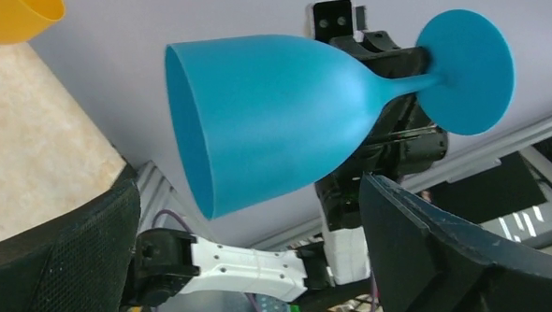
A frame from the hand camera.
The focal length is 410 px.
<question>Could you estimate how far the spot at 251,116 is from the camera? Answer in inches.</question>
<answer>6.2 in</answer>
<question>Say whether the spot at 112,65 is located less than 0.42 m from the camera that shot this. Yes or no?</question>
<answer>no</answer>
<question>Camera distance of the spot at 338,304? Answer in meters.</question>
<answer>0.628 m</answer>
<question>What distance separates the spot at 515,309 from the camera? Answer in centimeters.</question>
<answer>6.5 cm</answer>
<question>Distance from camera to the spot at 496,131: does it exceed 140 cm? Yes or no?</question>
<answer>no</answer>
